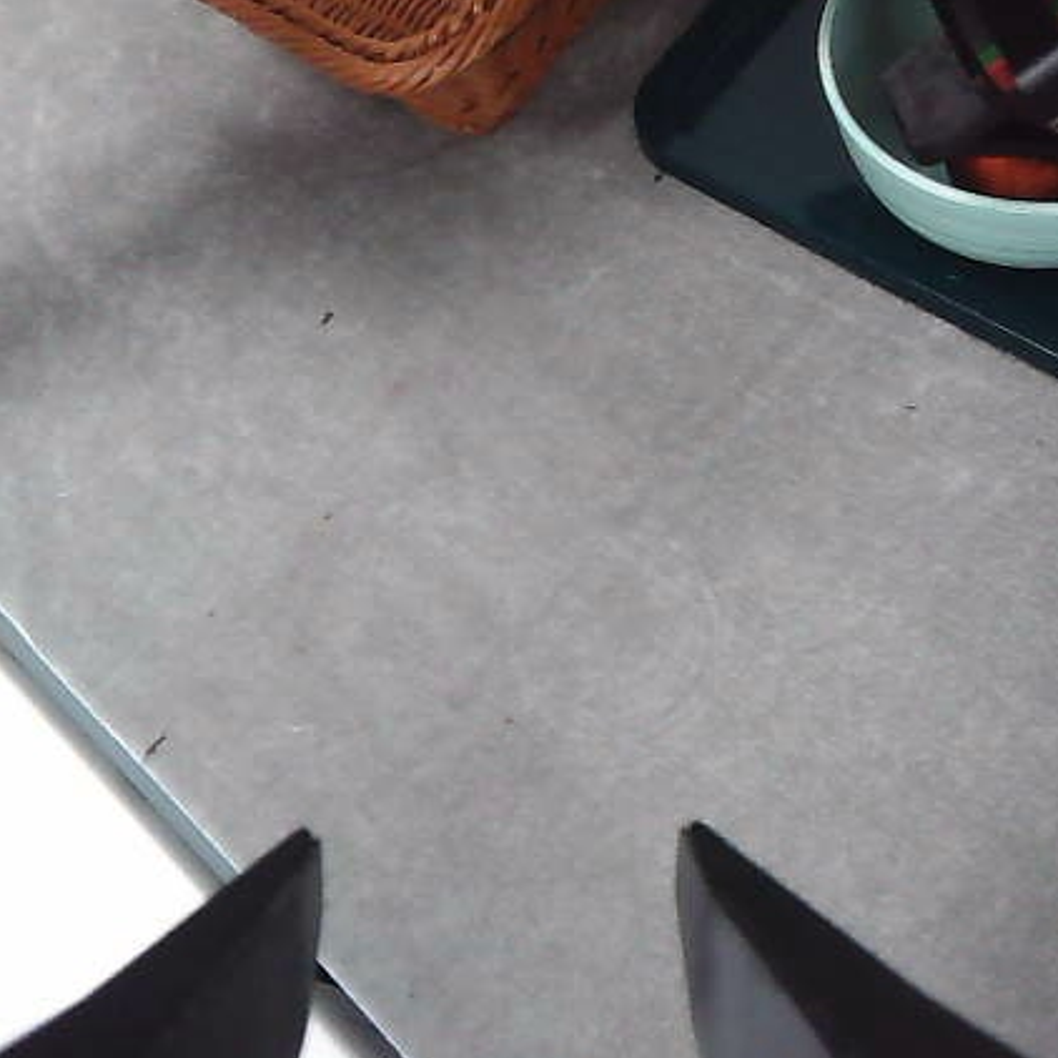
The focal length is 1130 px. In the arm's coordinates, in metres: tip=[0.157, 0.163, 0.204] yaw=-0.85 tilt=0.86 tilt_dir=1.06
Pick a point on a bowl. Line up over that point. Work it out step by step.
Bowl: at (1026, 221)
Where the gripper would land: (750, 1004)
Offset right in the picture ≈ 0.087 m
Offset up in the picture ≈ 0.171 m
Picture right, in the arm's axes = (cos(yaw), sin(yaw)) = (cos(-0.85), sin(-0.85)) = (0.660, -0.751)
Picture up, in the arm's axes = (-sin(yaw), cos(yaw)) = (0.751, 0.660)
Move = offset right × picture right + offset up × picture up = 0.087 × (0.660, -0.751) + 0.171 × (0.751, 0.660) = (0.186, 0.048) m
Target = tip + move = (0.157, 0.163) + (0.186, 0.048) = (0.343, 0.211) m
Length of the move = √(0.186² + 0.048²) = 0.192 m
Lined up before the move (within 0.02 m)? 0.192 ≥ 0.02, so no
